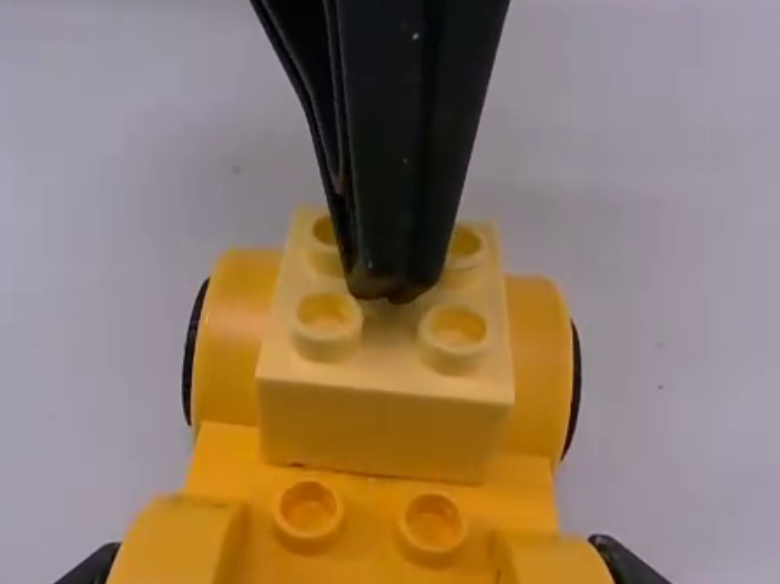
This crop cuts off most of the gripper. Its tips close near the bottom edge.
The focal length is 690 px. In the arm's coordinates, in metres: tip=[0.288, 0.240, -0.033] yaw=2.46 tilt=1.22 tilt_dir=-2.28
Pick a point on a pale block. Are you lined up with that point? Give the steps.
Pale block: at (383, 415)
Spot straight below the gripper: (354, 579)
Gap right in the picture: about 0.003 m
Gap up in the picture: about 0.011 m
Picture right, in the arm's axes = (cos(yaw), sin(yaw)) = (cos(2.46), sin(2.46)) = (-0.777, 0.630)
Picture up, in the arm's axes = (-sin(yaw), cos(yaw)) = (-0.630, -0.777)
Move = gap right * picture right + gap up * picture up = 0.003 * (-0.777, 0.630) + 0.011 * (-0.630, -0.777) = (-0.009, -0.007) m
Target = tip + move = (0.288, 0.240) + (-0.009, -0.007) = (0.279, 0.233) m
Length of the move = sqrt((-0.009)^2 + (-0.007)^2) = 0.011 m
Lined up (within 0.02 m)? 0.011 < 0.02, so yes
